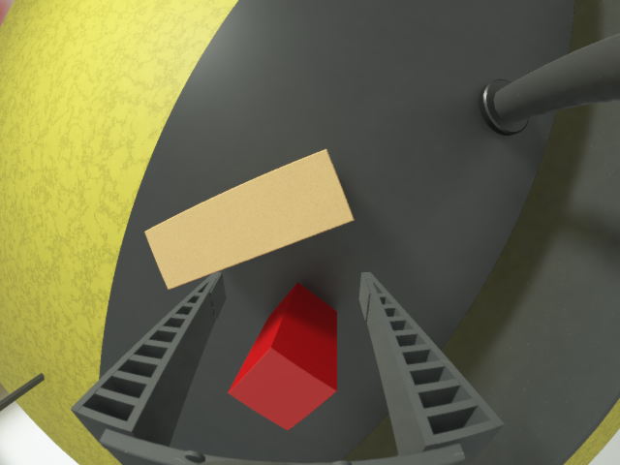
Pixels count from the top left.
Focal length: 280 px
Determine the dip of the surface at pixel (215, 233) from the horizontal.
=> about 0°
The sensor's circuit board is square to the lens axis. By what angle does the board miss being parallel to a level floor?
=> about 9°
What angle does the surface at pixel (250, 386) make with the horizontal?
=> about 0°
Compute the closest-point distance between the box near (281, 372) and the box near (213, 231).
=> about 73 millimetres
